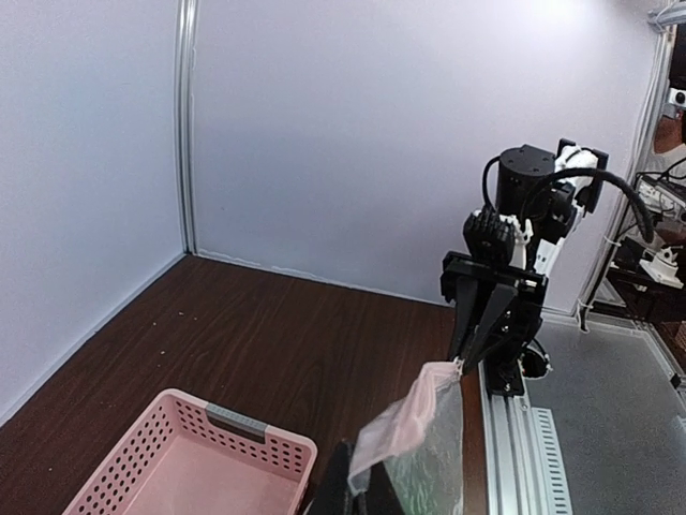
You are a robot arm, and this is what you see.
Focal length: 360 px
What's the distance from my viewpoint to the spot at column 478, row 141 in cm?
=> 66.1 cm.
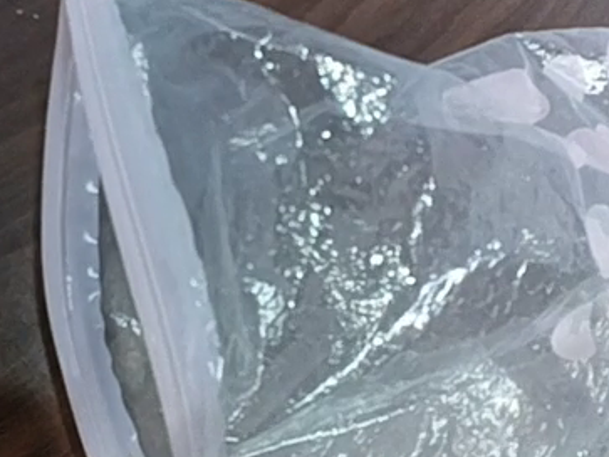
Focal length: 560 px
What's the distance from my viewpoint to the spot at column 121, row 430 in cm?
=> 16.5 cm.
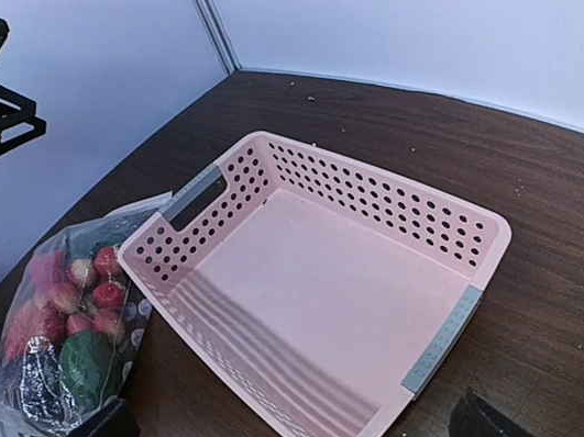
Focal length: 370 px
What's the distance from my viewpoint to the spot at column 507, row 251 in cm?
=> 31.3 cm.
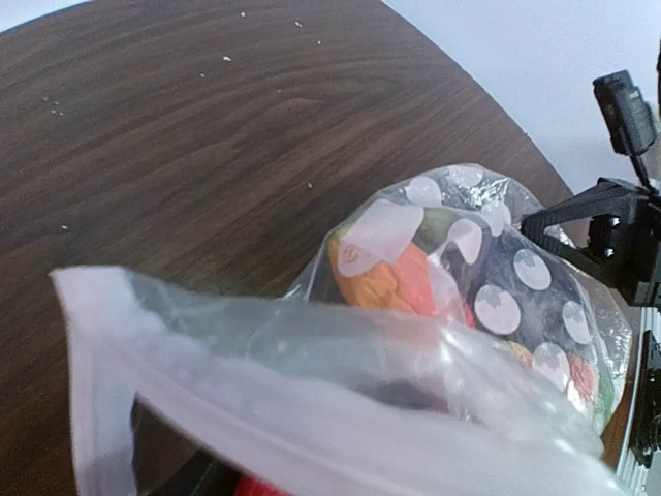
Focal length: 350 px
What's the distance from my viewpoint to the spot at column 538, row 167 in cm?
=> 38.2 cm.
